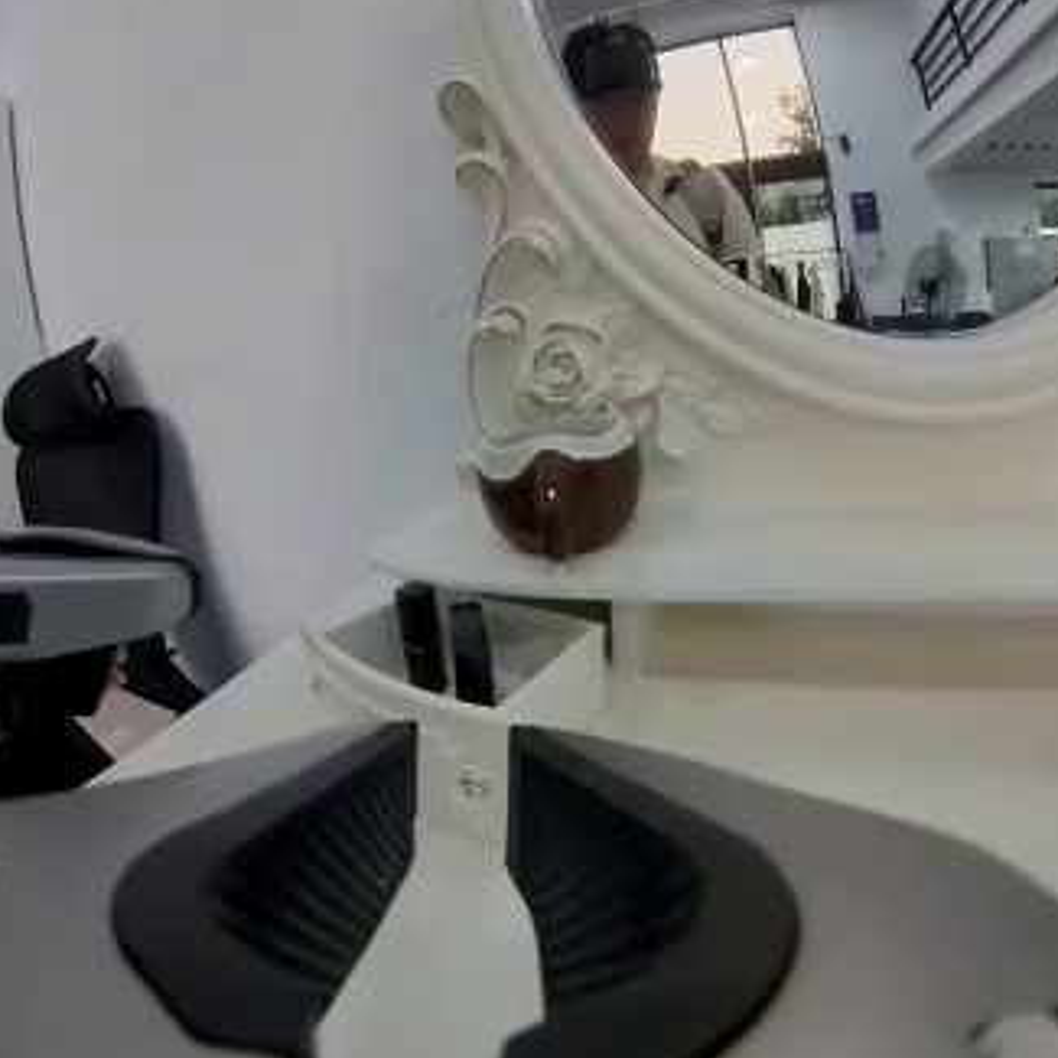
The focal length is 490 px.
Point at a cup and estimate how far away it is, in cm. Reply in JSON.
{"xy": [561, 486], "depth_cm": 22.6}
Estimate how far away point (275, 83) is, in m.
0.43
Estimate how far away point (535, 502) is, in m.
0.26
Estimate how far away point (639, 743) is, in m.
0.25
